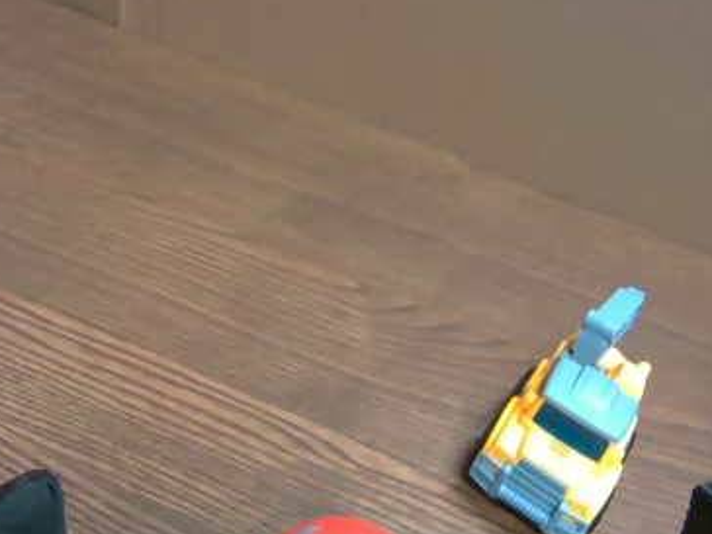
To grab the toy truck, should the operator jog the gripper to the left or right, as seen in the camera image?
right
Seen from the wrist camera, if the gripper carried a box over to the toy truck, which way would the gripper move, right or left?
right
